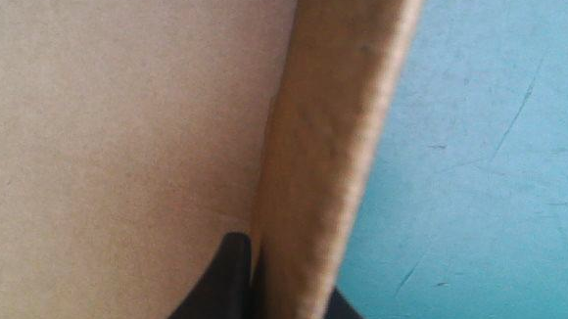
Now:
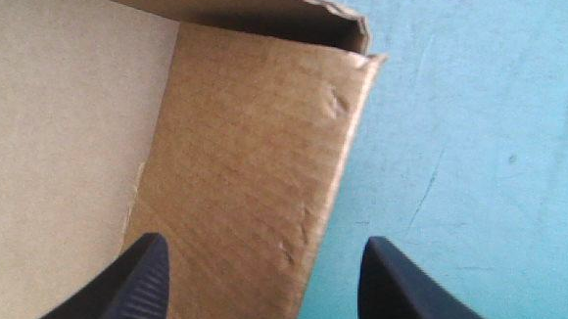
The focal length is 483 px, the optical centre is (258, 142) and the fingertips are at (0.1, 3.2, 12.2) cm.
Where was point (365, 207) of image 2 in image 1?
[442, 129]
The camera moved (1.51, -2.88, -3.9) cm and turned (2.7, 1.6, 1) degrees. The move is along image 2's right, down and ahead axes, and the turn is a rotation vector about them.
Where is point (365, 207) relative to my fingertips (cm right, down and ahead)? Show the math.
Same point in image 1: (442, 129)
Lens distortion: small
With the camera's turn undone = (442, 129) rotated by (-2.7, -1.6, -1) degrees = (427, 149)
Shift in x = 427 - 365 = 62 px
Pixels from centre = 427 - 258 = 169 px
Depth = (focal length * move right - pixels from centre * move ahead) / shift = (483 * 1.51 - 169 * (-3.9)) / 62 = (729.33 - (-659.1)) / 62 = 1388.43 / 62 = 22.4 cm
Right of the camera = (x - centre x) * depth / focal length = (365 - 258) * 22.4 / 483 = 5.0 cm
Down from the camera = (y - centre y) * depth / focal length = (207 - 142) * 22.4 / 483 = 3.0 cm
Offset = (right, down, depth) - fingertips = (5.0, 3.0, 22.4) - (0.1, 3.2, 12.2) = (4.9, -0.2, 10.2) cm
Between the fingers? no
